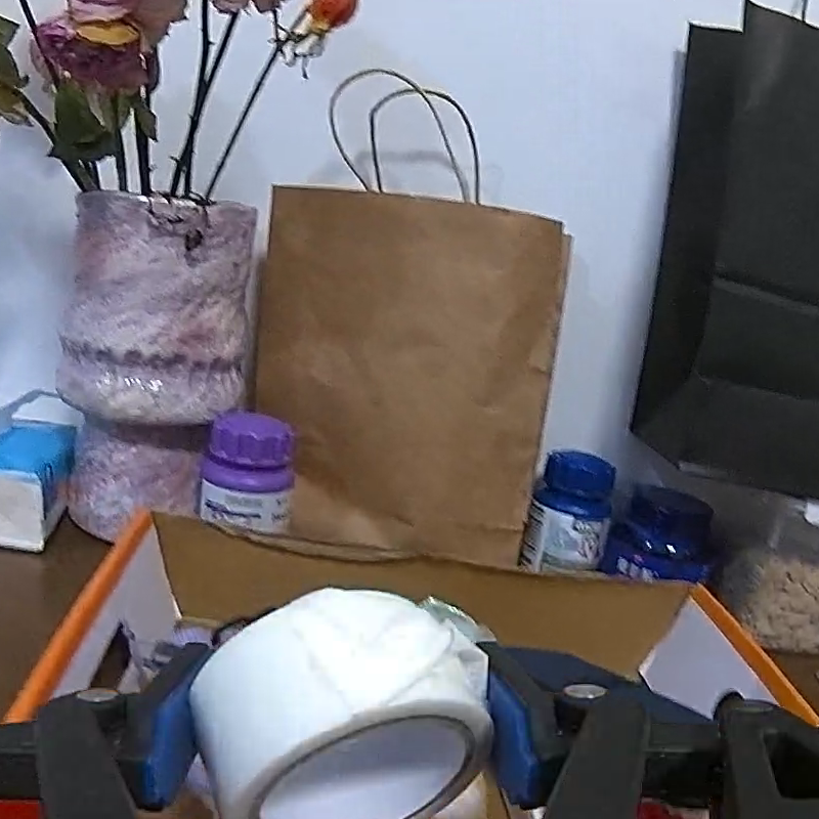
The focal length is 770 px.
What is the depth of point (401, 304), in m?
0.495
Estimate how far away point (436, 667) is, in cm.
11.5
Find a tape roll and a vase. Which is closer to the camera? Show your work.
Tape roll: at (340, 720), depth ≈ 10.6 cm
Vase: at (153, 336), depth ≈ 46.2 cm
Comparison: 10.6 < 46.2
Closer to the camera: tape roll
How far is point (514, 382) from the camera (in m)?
0.503
